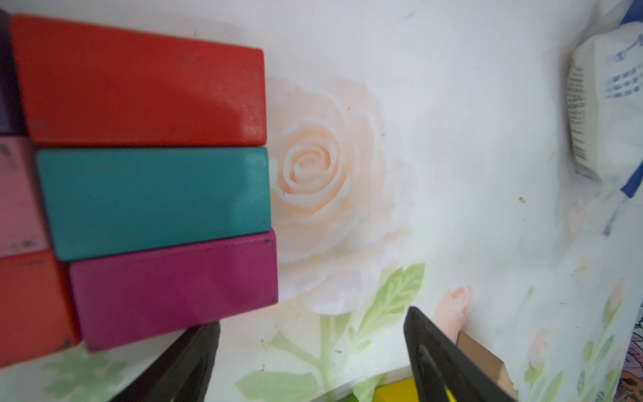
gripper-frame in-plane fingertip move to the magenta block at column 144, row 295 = left 56 mm and up 27 mm
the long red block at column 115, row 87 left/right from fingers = left 57 mm
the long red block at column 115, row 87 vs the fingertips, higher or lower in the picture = higher
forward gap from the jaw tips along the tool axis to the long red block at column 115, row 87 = 9 mm
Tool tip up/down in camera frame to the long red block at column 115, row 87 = up
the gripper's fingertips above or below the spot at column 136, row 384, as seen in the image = above
